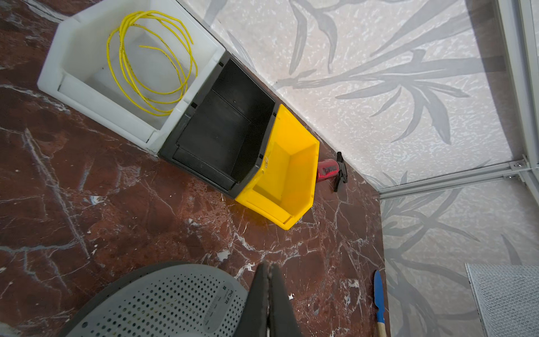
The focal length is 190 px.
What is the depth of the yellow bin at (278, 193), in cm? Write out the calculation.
Real span ≈ 18.4 cm
Edge pixels: (266, 217), (307, 131)
Apparent span = √((307 - 266)² + (217 - 131)²) = 95 px
Depth = focal length × real span / apparent span = 190 × 18.4 / 95 = 36.8 cm
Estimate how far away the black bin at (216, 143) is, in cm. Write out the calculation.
Real span ≈ 18.1 cm
Edge pixels: (198, 176), (258, 85)
Apparent span = √((258 - 198)² + (176 - 85)²) = 109 px
Depth = focal length × real span / apparent span = 190 × 18.1 / 109 = 31.6 cm
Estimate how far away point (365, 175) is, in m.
0.734
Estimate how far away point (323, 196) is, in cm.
49.9
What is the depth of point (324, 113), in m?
0.553
